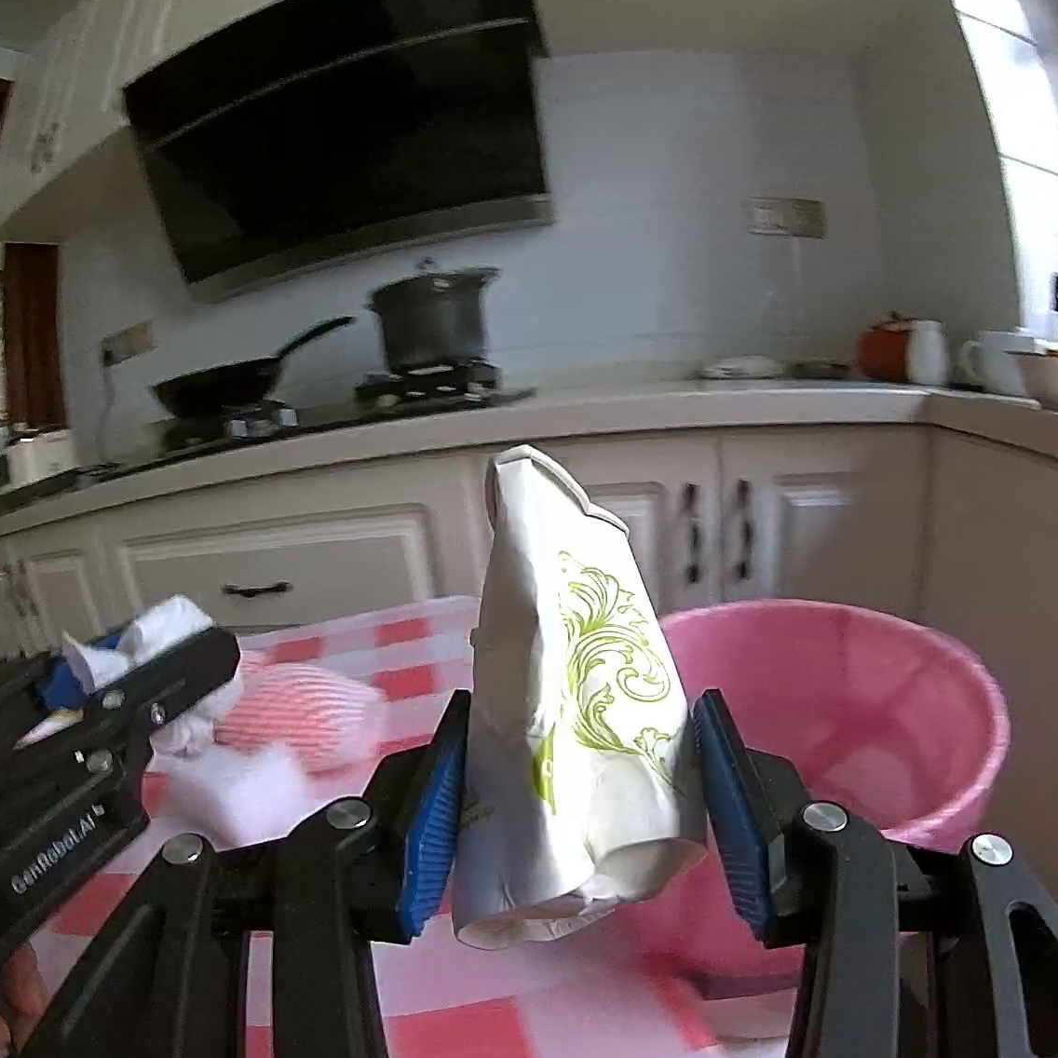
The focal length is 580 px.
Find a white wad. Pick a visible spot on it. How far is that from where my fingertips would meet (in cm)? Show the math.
Where the fingertips would meet: pixel (593, 724), depth: about 12.9 cm
White wad: pixel (580, 814), depth: about 8.5 cm
Ahead = object depth - fingertip depth = 8.5 - 12.9 = -4.4 cm
Right of the fingertips: about -0.2 cm
Down from the fingertips: about 0.3 cm
Total distance = sqrt(ahead^2 + right^2 + down^2) = sqrt((-4.4)^2 + (-0.2)^2 + 0.3^2) = 4.4 cm
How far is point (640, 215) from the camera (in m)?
1.068
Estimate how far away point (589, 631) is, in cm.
10.5
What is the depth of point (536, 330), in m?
1.162
